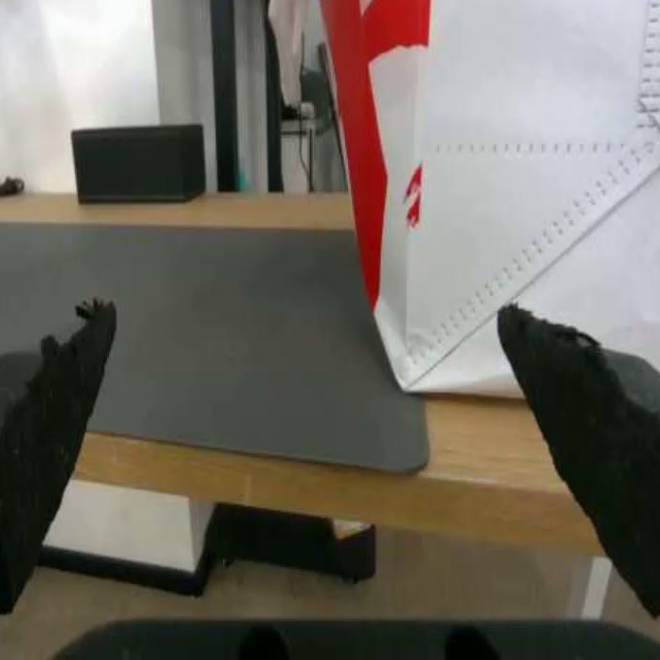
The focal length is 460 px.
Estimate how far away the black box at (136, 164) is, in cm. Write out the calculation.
Physical span ≈ 22.4 cm
Edges: (75, 167), (204, 162)
Apparent span = √((204 - 75)² + (167 - 162)²) = 129 px
Depth = focal length · physical span / apparent span = 460 · 22.4 / 129 = 79.9 cm
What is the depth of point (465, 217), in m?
0.224
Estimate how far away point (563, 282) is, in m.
0.217
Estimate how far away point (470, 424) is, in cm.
23.1
